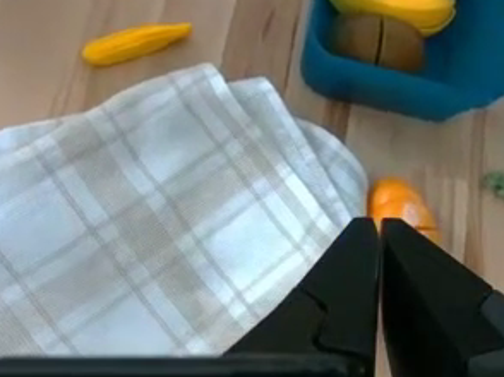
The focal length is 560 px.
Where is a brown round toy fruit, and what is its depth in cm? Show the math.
Position in the image: (376, 40)
Opposite edges: (335, 32), (424, 49)
Size in the image = √((424 − 335)² + (49 − 32)²) = 91 px
Physical size ≈ 5.6 cm
Distance = focal length × physical size / size in the image = 560 × 5.6 / 91 = 34.5 cm
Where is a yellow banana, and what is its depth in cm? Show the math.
Position in the image: (129, 43)
Opposite edges: (83, 57), (191, 26)
Size in the image = √((191 − 83)² + (57 − 26)²) = 112 px
Physical size ≈ 6.6 cm
Distance = focal length × physical size / size in the image = 560 × 6.6 / 112 = 33.0 cm
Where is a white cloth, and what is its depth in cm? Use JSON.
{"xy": [132, 221], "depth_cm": 28.6}
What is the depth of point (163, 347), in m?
0.277
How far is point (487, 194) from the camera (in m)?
0.373
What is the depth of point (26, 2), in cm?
33.1
